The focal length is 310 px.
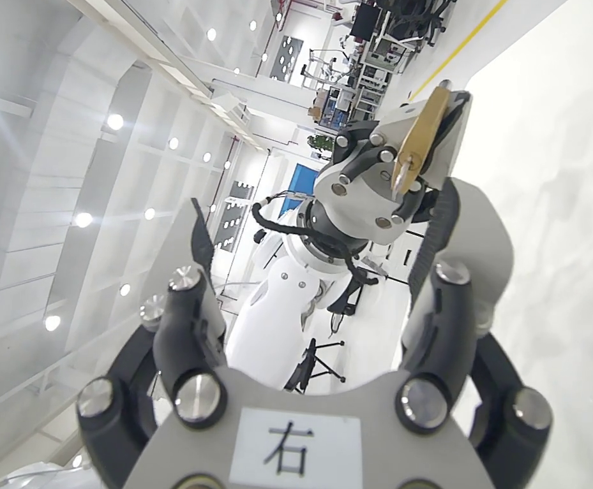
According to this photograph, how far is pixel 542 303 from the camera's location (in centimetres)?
30.9

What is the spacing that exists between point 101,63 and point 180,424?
518.6 cm

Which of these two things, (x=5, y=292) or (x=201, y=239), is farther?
(x=5, y=292)

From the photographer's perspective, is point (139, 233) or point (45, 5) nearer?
point (45, 5)

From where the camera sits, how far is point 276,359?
0.36 m

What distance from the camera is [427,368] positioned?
7.7cm

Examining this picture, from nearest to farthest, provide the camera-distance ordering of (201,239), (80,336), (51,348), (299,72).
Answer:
(201,239)
(51,348)
(80,336)
(299,72)

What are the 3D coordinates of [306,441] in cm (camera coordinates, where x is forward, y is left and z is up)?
(6.6, -0.2, -3.9)

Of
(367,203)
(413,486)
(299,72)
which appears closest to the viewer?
(413,486)

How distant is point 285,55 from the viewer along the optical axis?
21.631 ft

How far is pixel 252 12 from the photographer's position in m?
6.19

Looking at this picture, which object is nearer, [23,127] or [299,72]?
[23,127]

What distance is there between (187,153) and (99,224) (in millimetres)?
2420

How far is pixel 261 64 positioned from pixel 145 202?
418.5 centimetres

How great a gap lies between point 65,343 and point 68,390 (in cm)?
92.9

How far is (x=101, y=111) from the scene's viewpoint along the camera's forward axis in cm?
425.3

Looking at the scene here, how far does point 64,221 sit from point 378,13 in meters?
6.27

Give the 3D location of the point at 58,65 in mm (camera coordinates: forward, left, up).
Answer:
(3364, 2977, 2188)

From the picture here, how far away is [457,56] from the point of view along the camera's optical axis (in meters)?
3.03

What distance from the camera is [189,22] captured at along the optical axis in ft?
15.96

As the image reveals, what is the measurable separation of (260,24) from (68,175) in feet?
17.76

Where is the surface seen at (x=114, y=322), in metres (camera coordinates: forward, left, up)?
(6.660, 3.801, -1.637)

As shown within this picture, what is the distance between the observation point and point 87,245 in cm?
503.8
